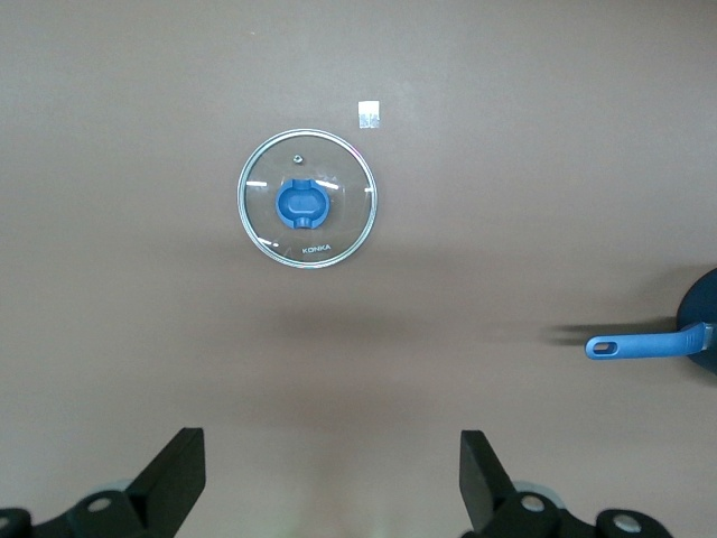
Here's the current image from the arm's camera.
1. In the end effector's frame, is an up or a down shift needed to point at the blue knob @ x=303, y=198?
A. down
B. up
B
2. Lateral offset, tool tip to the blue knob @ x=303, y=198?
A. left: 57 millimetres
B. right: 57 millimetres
A
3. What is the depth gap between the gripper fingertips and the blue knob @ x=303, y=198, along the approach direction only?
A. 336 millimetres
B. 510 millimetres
A
